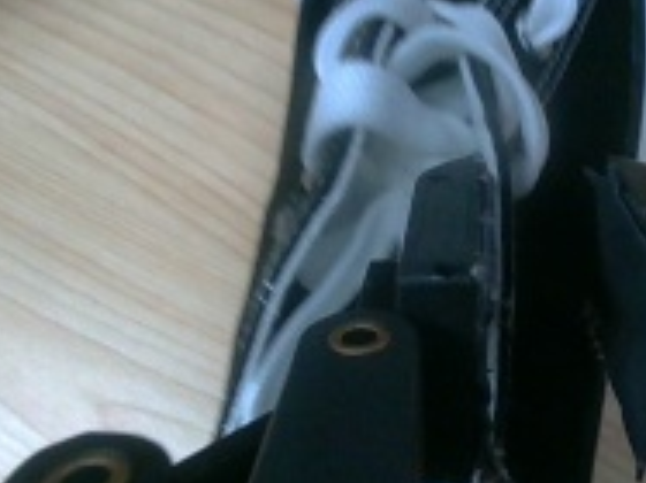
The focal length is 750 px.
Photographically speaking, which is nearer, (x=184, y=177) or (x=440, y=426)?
(x=440, y=426)

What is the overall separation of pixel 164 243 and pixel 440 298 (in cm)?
13.4

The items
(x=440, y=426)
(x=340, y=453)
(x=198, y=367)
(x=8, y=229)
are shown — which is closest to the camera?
(x=340, y=453)

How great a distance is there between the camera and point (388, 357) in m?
0.071

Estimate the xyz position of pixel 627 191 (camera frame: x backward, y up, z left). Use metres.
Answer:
(-0.089, 0.006, -0.038)

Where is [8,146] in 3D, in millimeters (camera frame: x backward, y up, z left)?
(-218, 26, 82)

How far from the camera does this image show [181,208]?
0.203 meters

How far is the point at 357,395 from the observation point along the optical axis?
67mm

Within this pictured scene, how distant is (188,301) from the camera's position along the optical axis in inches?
7.66

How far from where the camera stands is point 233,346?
0.188 meters

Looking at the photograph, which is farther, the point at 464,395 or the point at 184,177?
the point at 184,177

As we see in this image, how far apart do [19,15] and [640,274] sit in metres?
0.206

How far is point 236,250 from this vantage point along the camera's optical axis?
0.196 m

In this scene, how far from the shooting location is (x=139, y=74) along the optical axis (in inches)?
8.57

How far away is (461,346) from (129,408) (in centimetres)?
12.8

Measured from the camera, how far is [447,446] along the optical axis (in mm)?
81

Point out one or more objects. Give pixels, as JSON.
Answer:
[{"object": "sneaker", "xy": [481, 36]}]
